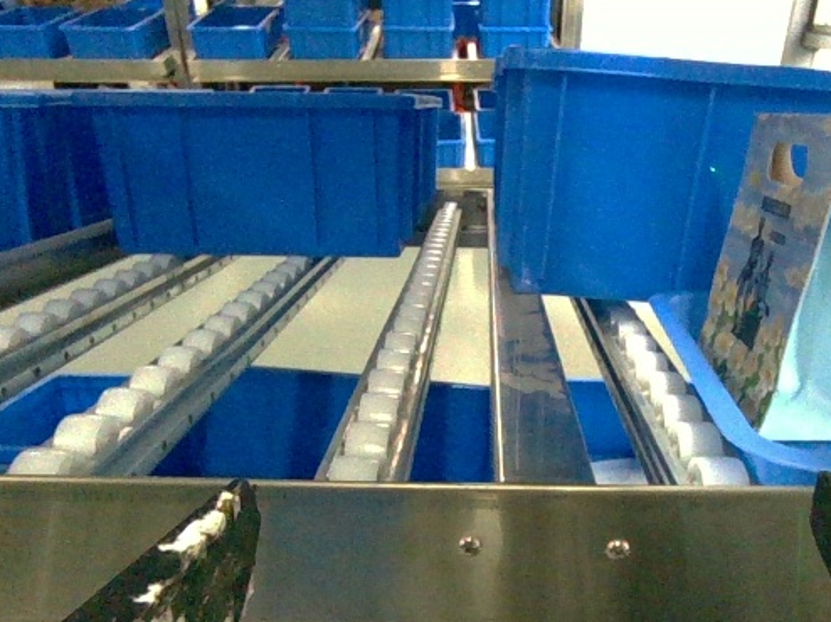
Question: Which way along the image's horizontal axis does the blue bin near (621, 157) need to go to meet the flower gift bag near (789, 323)? Choose left or right.
A) left
B) right
Answer: B)

Question: To reach the flower gift bag near (789, 323), which is stationary, would the blue bin near (621, 157) move closer to the camera or farther from the camera?
A) farther
B) closer
Answer: B)

Question: On the screen, which way vertically is the blue bin near (621, 157) from the flower gift bag near (789, 323)? Up or down?
A) up
B) down
Answer: A)

